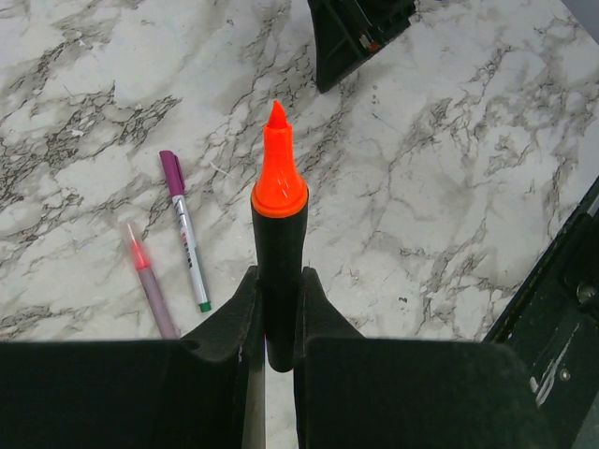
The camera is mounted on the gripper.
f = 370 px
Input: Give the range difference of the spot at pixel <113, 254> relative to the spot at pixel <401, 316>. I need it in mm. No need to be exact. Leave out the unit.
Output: -62
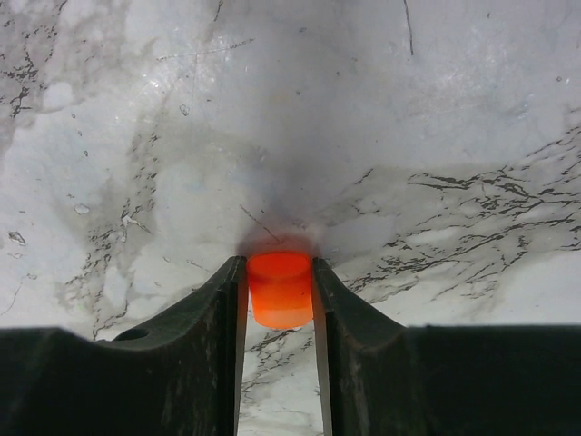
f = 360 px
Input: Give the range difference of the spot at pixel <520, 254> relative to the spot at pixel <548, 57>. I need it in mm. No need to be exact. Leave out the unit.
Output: 41
